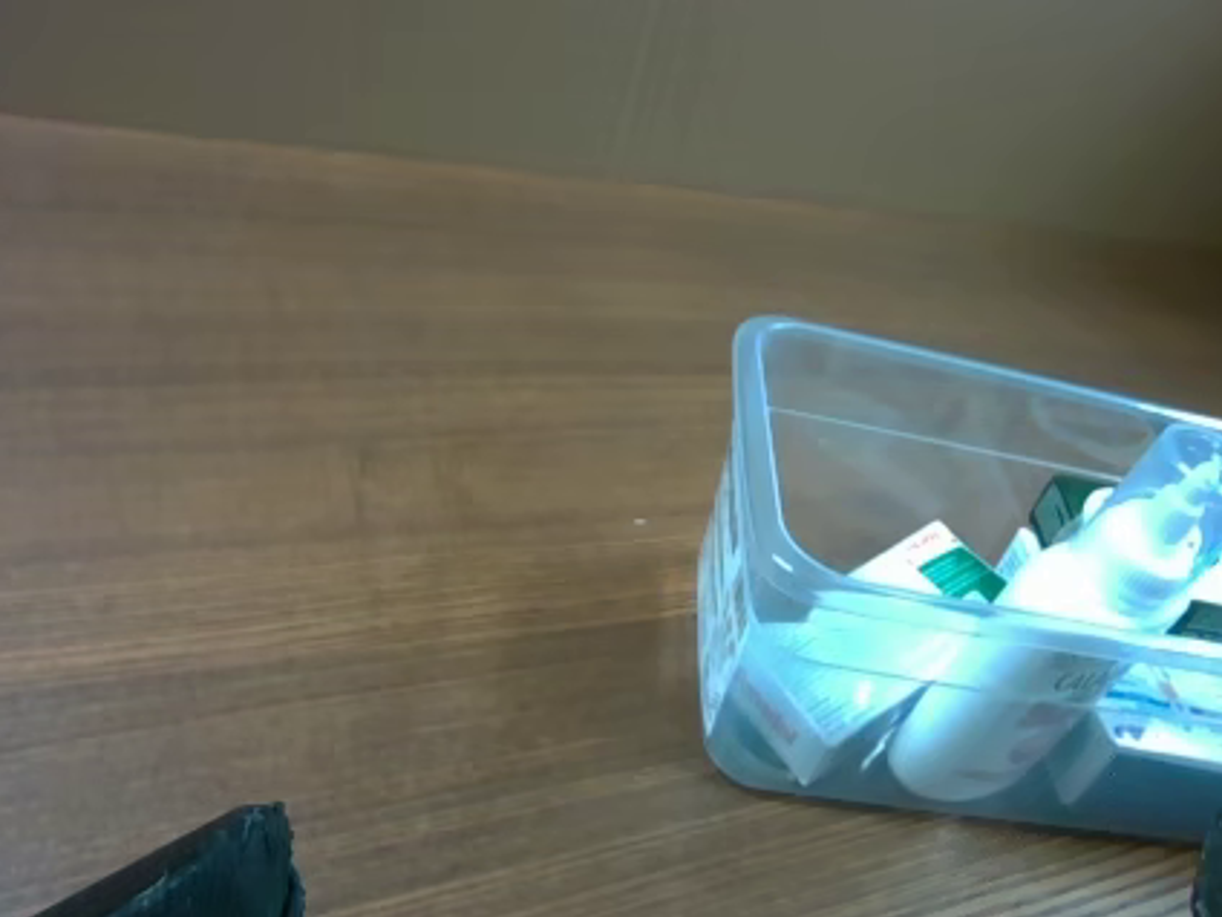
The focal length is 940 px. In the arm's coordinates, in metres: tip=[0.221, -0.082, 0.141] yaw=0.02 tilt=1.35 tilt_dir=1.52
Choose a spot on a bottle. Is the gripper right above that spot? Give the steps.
Bottle: at (1096, 581)
Where the gripper would land: below the image
Gap right in the image ≈ 0.118 m
Gap up in the image ≈ 0.139 m
Image right, in the arm's axes = (cos(yaw), sin(yaw)) = (cos(0.02), sin(0.02)) = (1.000, 0.020)
Image up, in the arm's axes = (-sin(yaw), cos(yaw)) = (-0.020, 1.000)
Move = gap right × image right + gap up × image up = 0.118 × (1.000, 0.020) + 0.139 × (-0.020, 1.000) = (0.115, 0.141) m
New position = tip + move = (0.221, -0.082) + (0.115, 0.141) = (0.336, 0.059) m
Length of the move = √(0.115² + 0.141²) = 0.182 m
Lined up (within 0.02 m)? 0.182 ≥ 0.02, so no
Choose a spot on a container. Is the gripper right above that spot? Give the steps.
Container: at (779, 549)
Where the gripper would land: below the image
Gap right in the image ≈ 0.024 m
Gap up in the image ≈ 0.124 m
Image right, in the arm's axes = (cos(yaw), sin(yaw)) = (cos(0.02), sin(0.02)) = (1.000, 0.020)
Image up, in the arm's axes = (-sin(yaw), cos(yaw)) = (-0.020, 1.000)
Move = gap right × image right + gap up × image up = 0.024 × (1.000, 0.020) + 0.124 × (-0.020, 1.000) = (0.022, 0.124) m
New position = tip + move = (0.221, -0.082) + (0.022, 0.124) = (0.243, 0.042) m
Length of the move = √(0.022² + 0.124²) = 0.126 m
Lined up (within 0.02 m)? 0.126 ≥ 0.02, so no
